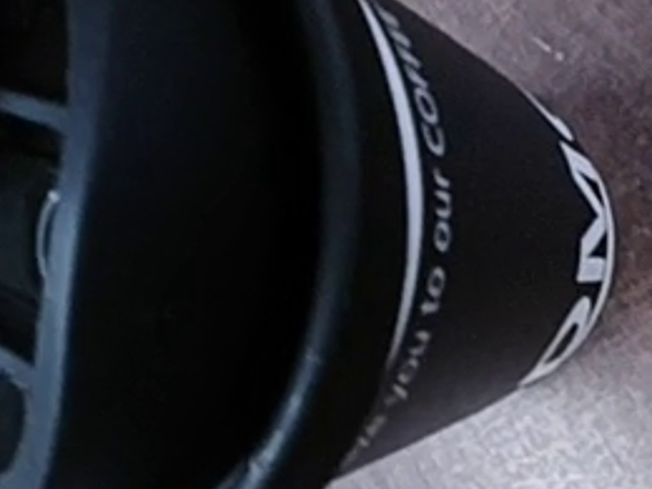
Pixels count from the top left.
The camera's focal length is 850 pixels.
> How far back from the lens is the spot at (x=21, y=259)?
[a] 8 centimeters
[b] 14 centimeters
a
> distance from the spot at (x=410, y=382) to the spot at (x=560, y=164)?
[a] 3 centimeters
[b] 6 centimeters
b
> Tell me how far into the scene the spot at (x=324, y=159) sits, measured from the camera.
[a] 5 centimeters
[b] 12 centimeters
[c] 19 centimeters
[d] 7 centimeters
d
